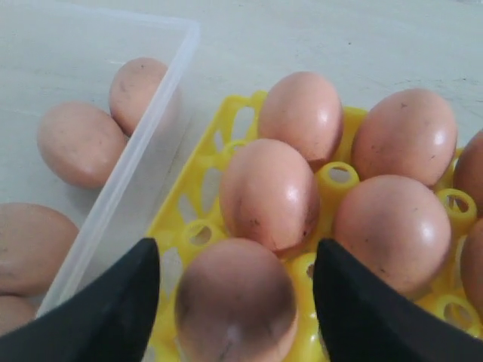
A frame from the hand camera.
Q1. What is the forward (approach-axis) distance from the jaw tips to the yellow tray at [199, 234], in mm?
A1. 28

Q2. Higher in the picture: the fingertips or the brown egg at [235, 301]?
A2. the fingertips

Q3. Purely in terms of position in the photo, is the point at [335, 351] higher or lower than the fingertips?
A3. lower

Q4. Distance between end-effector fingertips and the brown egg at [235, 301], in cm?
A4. 1.5

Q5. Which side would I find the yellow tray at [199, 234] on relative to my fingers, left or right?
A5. left

